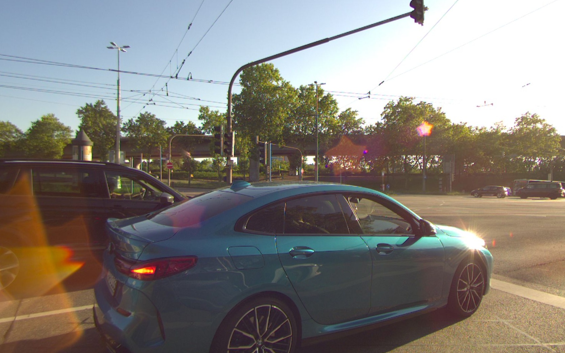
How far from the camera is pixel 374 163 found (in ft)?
260

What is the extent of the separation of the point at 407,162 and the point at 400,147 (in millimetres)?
3138

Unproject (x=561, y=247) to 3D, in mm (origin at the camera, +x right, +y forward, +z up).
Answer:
(6357, 7931, -1562)

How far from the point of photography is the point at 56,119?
249 feet

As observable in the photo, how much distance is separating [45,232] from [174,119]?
58.2 m

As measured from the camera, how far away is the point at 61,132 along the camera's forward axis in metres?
77.5

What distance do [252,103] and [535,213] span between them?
36.2 meters

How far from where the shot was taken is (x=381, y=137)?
73319mm

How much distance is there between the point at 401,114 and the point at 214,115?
121 ft

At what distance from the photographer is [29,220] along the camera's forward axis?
440 centimetres

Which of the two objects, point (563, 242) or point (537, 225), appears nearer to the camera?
point (563, 242)

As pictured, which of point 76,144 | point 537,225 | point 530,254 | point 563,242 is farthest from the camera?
point 76,144

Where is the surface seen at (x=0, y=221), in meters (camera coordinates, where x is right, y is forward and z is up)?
(-3.37, 4.22, -0.51)

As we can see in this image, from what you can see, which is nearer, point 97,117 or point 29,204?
point 29,204

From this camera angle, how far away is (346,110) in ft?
262

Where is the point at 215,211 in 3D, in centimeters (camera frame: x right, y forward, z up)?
(-49, 254, -24)

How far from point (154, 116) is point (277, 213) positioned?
7843cm

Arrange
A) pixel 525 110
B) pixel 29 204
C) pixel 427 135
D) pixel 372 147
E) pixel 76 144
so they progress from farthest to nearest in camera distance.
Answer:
pixel 525 110 > pixel 372 147 > pixel 427 135 > pixel 76 144 > pixel 29 204

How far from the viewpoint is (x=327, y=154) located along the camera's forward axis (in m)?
77.0

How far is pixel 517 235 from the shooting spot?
31.5 ft

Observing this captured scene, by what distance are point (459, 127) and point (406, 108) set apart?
12392mm

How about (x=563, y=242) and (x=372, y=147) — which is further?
(x=372, y=147)

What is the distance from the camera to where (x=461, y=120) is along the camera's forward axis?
6964 centimetres
